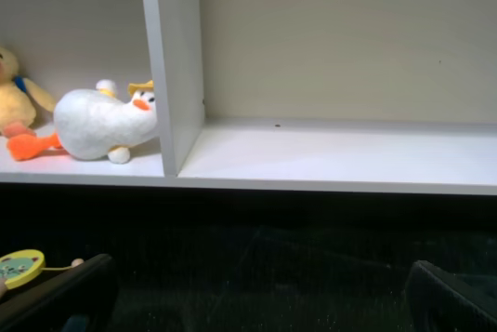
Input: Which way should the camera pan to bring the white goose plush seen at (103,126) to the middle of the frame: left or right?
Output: left
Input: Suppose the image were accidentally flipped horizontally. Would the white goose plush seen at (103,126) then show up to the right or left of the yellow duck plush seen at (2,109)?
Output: left
